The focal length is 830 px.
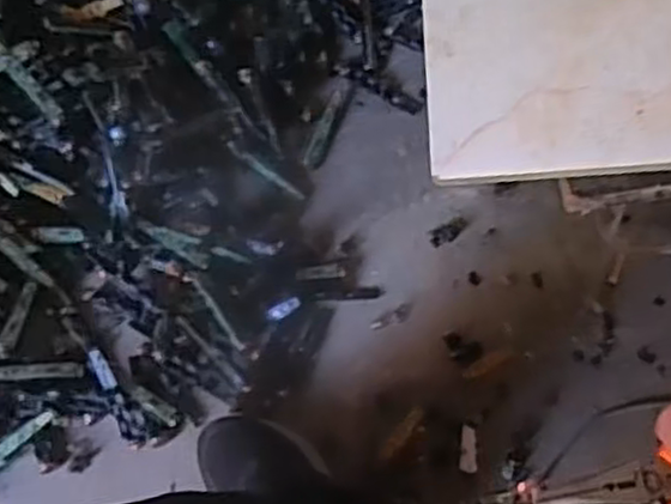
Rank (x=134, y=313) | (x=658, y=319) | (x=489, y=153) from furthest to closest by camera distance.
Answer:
(x=134, y=313), (x=658, y=319), (x=489, y=153)

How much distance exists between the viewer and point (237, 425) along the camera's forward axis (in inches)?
32.78

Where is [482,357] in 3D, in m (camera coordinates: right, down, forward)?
(0.153, 0.109, 0.843)

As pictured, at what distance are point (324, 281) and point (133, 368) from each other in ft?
0.688

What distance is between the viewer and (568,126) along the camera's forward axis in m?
0.456

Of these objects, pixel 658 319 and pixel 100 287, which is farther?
pixel 100 287

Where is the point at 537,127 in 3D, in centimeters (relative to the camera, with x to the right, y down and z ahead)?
(11.4, -7.0, 45.8)

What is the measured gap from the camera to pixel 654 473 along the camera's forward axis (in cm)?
38.6

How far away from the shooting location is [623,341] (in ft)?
2.737

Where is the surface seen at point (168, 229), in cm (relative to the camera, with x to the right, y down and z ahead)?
(-16.9, -2.3, 93.2)

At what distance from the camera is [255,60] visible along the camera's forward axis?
94.6 centimetres

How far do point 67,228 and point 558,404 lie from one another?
0.548 metres

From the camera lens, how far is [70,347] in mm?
925

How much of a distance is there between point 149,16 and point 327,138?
0.221m

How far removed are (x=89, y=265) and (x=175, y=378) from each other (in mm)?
161

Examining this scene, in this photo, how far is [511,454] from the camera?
808mm

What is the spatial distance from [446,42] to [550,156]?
0.094m

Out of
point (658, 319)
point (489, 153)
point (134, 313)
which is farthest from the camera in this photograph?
point (134, 313)

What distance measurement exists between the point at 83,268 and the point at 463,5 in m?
0.589

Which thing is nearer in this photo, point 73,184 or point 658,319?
point 658,319

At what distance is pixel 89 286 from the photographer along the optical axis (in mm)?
946

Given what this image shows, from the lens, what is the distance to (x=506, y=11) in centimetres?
49.1

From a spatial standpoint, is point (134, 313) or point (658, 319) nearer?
point (658, 319)
